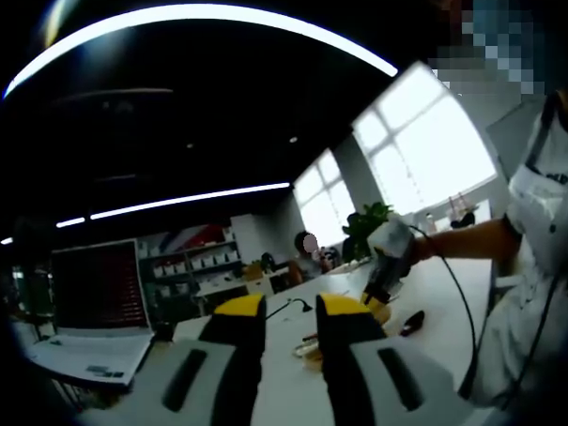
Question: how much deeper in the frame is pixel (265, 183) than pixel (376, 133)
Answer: about 1.82 m

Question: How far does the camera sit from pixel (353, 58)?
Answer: about 1.87 m

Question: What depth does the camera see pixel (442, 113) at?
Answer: about 1.66 m

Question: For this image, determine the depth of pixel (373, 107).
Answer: about 2.59 m

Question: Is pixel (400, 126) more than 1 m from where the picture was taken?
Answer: yes

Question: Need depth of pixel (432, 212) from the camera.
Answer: about 2.13 m

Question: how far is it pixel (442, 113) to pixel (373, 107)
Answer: about 1.19 m

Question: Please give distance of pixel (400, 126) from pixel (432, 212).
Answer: about 1.32 m

